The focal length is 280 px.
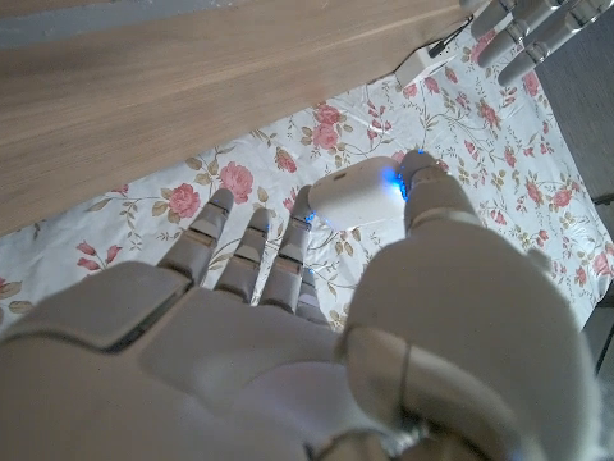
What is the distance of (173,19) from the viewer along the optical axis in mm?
216

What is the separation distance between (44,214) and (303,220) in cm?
37.4

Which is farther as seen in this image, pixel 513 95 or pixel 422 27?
pixel 513 95

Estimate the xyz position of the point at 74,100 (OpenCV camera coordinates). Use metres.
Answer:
(-0.185, -0.095, 0.225)

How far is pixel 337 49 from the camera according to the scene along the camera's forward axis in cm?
42.0

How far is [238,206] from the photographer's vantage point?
1.589 ft

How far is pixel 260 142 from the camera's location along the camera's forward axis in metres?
0.52

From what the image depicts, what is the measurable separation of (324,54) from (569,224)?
90.5 centimetres

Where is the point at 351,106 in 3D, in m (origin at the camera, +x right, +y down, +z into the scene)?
(0.095, -0.246, 0.624)

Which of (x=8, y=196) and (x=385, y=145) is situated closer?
(x=8, y=196)

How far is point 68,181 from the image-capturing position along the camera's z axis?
31.5 centimetres

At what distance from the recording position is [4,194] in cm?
27.2

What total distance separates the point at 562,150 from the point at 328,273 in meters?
0.85

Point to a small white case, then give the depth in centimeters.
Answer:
(353,197), 14.2 centimeters

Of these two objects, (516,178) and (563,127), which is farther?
(563,127)

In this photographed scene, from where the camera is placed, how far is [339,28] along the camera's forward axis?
0.38 metres

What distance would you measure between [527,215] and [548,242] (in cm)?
10.2

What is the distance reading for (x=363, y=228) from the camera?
0.58m
